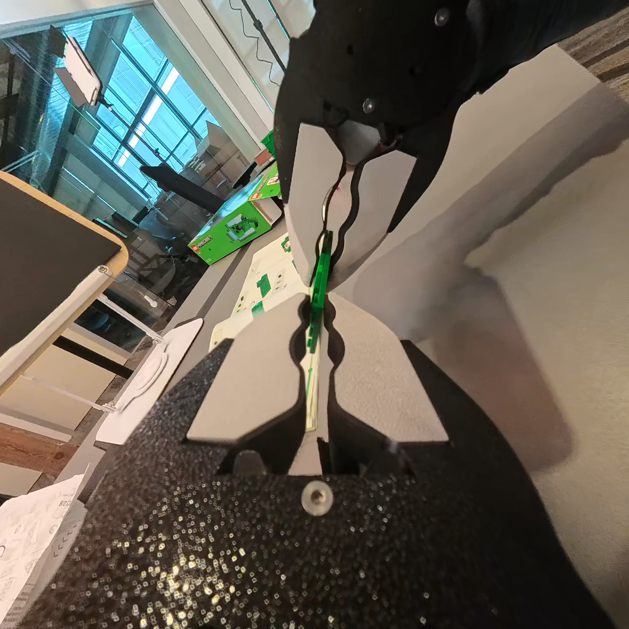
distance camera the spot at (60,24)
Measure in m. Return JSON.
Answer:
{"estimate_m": 2.439}
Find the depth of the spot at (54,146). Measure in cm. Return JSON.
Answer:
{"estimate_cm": 411.3}
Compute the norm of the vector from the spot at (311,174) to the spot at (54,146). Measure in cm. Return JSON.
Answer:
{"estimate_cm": 620.8}
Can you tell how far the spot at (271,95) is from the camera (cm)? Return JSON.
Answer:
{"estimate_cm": 382.6}
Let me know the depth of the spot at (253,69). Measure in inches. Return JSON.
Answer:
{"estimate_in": 142.9}
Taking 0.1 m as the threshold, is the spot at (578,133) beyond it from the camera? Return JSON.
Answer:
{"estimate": true}
